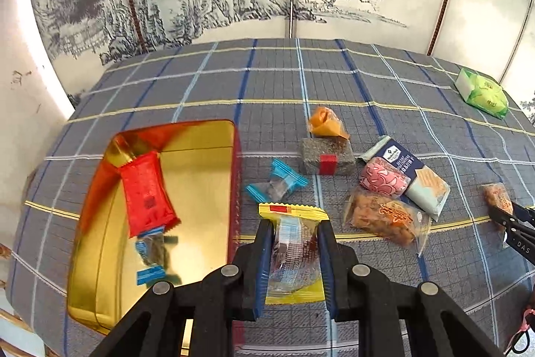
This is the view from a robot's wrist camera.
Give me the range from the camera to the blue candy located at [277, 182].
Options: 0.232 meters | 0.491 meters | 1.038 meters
0.232 meters
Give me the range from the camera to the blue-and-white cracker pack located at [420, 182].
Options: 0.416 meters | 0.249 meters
0.249 meters
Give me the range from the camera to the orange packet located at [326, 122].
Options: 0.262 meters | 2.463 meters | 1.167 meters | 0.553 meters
0.262 meters
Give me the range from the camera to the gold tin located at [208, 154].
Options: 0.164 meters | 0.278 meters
0.278 meters
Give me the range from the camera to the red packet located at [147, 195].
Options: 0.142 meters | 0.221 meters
0.221 meters
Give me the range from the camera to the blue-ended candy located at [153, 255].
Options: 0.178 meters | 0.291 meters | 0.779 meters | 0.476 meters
0.178 meters
